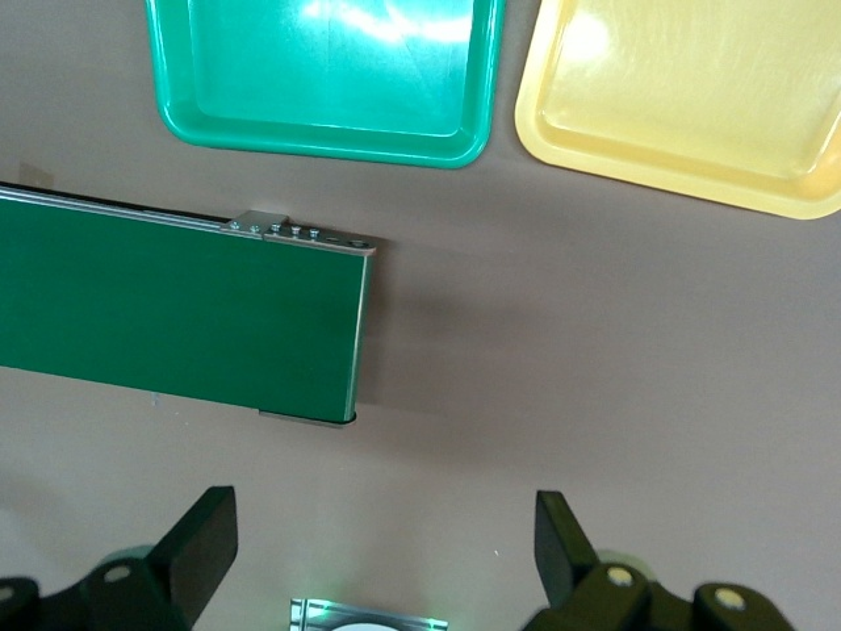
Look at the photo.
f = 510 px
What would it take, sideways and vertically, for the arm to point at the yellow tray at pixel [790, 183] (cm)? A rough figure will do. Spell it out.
Right by thirty centimetres, up by fourteen centimetres.
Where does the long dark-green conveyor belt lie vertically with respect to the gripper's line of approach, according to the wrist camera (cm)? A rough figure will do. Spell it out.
Up by three centimetres.
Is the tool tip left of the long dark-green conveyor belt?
No.
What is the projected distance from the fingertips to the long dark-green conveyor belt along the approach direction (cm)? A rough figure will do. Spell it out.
Twenty-five centimetres.
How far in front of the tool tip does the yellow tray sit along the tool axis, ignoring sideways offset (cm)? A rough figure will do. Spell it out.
Twenty-four centimetres.
